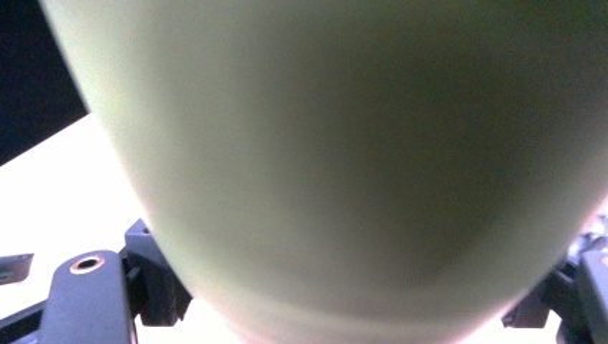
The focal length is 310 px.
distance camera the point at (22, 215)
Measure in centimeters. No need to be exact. 33
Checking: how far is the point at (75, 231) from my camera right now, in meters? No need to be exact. 0.31
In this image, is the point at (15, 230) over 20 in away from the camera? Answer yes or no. no
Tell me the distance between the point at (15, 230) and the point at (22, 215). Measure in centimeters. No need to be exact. 2
